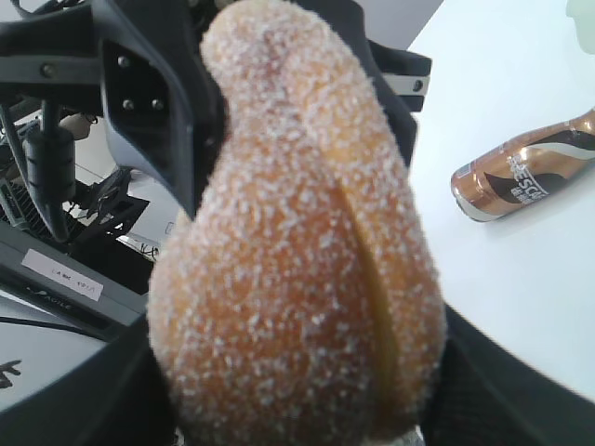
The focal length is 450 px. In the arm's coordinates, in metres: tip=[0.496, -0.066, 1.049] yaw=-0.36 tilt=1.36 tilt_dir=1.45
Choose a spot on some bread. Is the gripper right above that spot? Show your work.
Bread: pixel (297, 251)
Spot straight below the gripper: below the picture
Gap right in the picture ≈ 0.035 m
Gap up in the picture ≈ -0.025 m, after correcting for the viewing angle (in raw pixels, the point is above the landing spot)
Picture right, in the arm's axes = (cos(yaw), sin(yaw)) = (cos(-0.36), sin(-0.36)) = (0.936, -0.352)
Picture up, in the arm's axes = (-sin(yaw), cos(yaw)) = (0.352, 0.936)
Move = gap right × picture right + gap up × picture up = 0.035 × (0.936, -0.352) + (-0.025) × (0.352, 0.936) = (0.024, -0.036) m
Goal = tip + move = (0.496, -0.066) + (0.024, -0.036) = (0.520, -0.102) m
Distance to move = √(0.024² + (-0.036)²) = 0.043 m
Lined up (within 0.02 m)? 0.043 ≥ 0.02, so no
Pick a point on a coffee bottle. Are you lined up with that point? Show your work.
Coffee bottle: pixel (521, 176)
Spot straight below the gripper: below the picture
Gap right in the picture ≈ 0.027 m
Gap up in the picture ≈ 0.229 m
Picture right, in the arm's axes = (cos(yaw), sin(yaw)) = (cos(-0.36), sin(-0.36)) = (0.936, -0.352)
Picture up, in the arm's axes = (-sin(yaw), cos(yaw)) = (0.352, 0.936)
Move = gap right × picture right + gap up × picture up = 0.027 × (0.936, -0.352) + 0.229 × (0.352, 0.936) = (0.106, 0.205) m
Goal = tip + move = (0.496, -0.066) + (0.106, 0.205) = (0.602, 0.139) m
Distance to move = √(0.106² + 0.205²) = 0.231 m
Lined up (within 0.02 m)? 0.231 ≥ 0.02, so no
